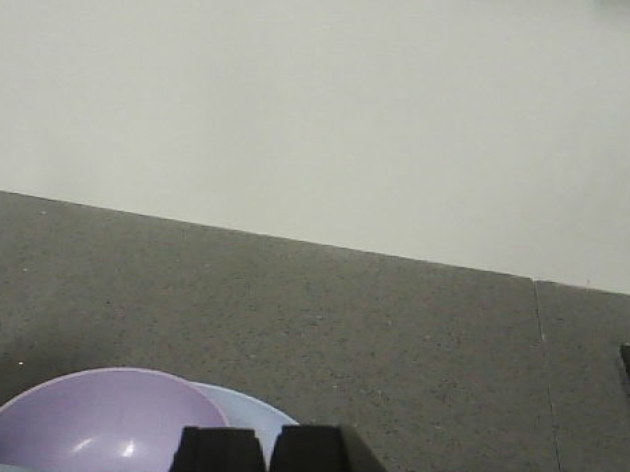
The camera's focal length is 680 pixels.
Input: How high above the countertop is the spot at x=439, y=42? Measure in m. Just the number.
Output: 0.20
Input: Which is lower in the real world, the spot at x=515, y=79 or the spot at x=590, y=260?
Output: spot at x=590, y=260
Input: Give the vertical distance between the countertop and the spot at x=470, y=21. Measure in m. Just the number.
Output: 0.22
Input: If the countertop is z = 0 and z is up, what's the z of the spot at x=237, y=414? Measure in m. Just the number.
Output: 0.02
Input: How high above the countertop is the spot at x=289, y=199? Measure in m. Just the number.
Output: 0.04
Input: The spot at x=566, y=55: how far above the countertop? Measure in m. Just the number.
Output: 0.20
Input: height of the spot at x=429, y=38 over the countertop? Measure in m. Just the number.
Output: 0.20
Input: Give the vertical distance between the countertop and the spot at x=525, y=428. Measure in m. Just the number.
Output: 0.00
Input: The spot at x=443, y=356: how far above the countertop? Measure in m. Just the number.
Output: 0.00
